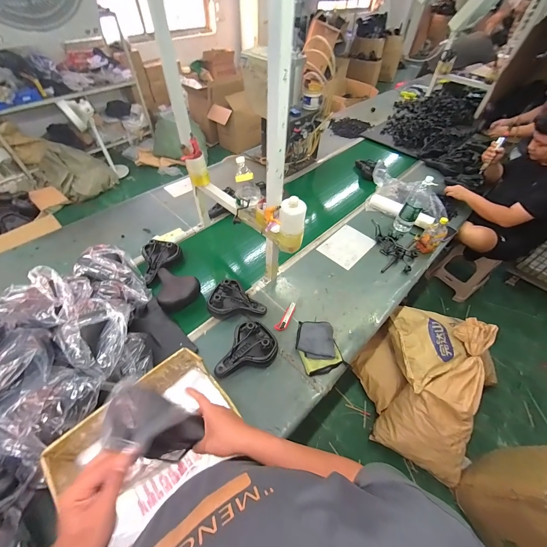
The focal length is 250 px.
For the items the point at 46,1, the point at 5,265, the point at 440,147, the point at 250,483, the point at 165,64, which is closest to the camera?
the point at 250,483

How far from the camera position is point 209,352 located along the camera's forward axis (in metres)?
1.047

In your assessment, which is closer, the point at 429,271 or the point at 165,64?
the point at 165,64

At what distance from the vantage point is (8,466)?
700 mm

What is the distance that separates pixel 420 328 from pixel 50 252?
203.6 cm

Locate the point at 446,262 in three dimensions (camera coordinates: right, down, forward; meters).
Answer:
(1.394, -0.085, 2.050)

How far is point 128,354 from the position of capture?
34.63 inches

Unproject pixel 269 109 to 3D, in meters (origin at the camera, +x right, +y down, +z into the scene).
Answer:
(-0.010, -0.437, 0.676)

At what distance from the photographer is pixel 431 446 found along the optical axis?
1.278m

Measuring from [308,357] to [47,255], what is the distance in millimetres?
1409

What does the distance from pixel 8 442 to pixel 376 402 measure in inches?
62.29

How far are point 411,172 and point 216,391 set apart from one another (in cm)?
200.3

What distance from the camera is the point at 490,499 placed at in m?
1.095

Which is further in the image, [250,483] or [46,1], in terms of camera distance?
[46,1]

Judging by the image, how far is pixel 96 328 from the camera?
2.665 feet

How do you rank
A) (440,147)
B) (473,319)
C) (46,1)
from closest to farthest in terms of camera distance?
(46,1)
(473,319)
(440,147)

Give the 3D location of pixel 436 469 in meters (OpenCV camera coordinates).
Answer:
(0.818, 0.981, 1.274)

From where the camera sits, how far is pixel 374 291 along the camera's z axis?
3.973 ft

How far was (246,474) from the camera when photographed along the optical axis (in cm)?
31.1

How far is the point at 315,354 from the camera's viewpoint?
976 millimetres

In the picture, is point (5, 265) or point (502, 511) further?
point (5, 265)

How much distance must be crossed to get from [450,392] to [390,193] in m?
1.226

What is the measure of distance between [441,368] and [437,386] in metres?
0.097
